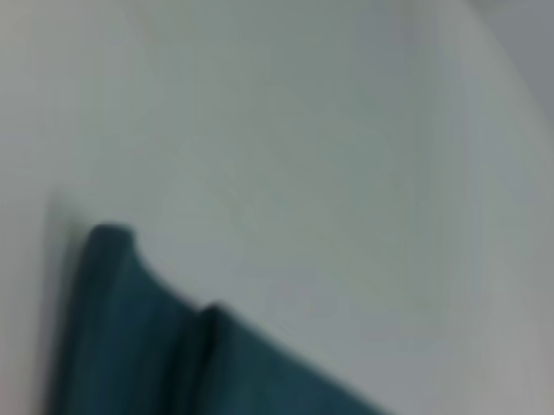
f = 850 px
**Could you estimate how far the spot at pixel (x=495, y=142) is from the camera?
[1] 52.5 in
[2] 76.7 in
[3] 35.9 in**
[3] 35.9 in

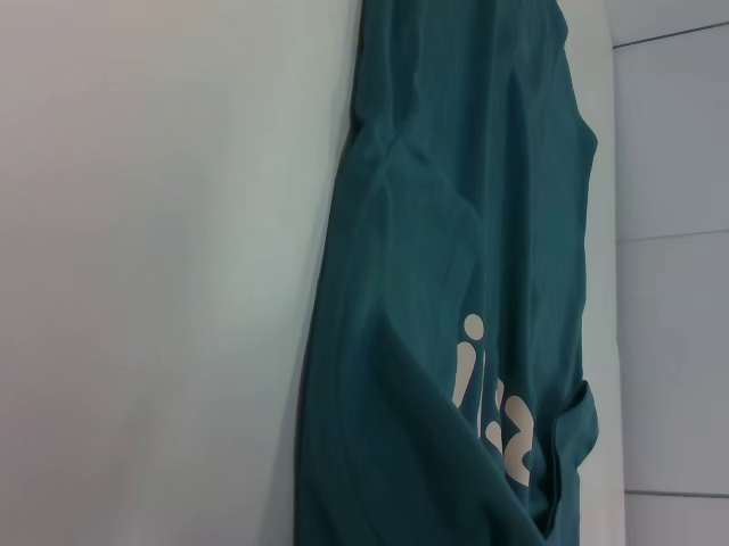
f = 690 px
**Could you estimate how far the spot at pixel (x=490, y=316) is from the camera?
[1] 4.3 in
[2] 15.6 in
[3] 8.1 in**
[2] 15.6 in

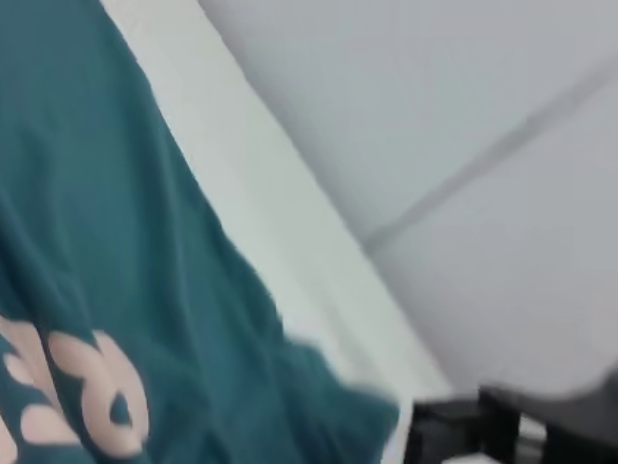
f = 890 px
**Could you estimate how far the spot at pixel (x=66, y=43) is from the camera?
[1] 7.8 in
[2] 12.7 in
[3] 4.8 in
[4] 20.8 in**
[4] 20.8 in

